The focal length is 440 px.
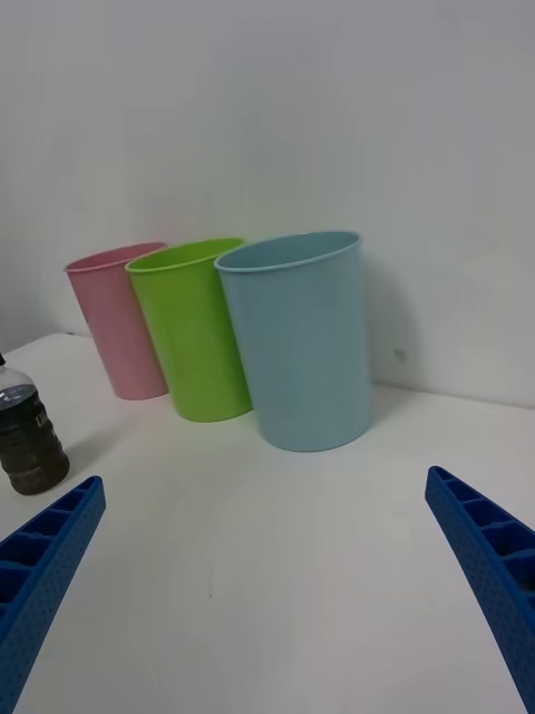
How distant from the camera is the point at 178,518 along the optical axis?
44.9cm

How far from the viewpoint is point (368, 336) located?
59.1cm

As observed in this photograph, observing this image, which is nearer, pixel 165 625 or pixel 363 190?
pixel 165 625

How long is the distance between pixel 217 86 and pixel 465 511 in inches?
23.44

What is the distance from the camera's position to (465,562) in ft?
0.384

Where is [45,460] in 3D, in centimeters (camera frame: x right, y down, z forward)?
(-26.1, 12.0, 52.2)

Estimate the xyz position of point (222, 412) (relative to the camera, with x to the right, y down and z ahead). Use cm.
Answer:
(-5.6, 7.1, 60.3)

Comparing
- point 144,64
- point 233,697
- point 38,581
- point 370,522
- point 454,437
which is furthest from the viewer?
point 144,64

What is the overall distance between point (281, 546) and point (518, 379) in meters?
0.328

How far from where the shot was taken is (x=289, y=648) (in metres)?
0.309

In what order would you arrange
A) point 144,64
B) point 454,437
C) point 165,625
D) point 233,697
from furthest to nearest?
point 144,64
point 454,437
point 165,625
point 233,697

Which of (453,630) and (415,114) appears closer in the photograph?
(453,630)

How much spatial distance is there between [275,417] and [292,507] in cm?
10.7

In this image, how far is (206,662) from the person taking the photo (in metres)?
0.312

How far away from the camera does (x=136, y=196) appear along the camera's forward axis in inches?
28.72

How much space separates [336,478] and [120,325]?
1.280 feet

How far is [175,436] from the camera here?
59.2cm

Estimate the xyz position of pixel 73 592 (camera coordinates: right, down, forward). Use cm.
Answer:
(-17.0, 20.9, 38.9)

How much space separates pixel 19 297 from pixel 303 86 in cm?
94.8

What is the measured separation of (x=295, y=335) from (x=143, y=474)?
0.257 metres

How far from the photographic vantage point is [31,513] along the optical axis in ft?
1.620

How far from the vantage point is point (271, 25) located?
1.597ft

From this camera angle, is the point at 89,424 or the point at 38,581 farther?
the point at 89,424
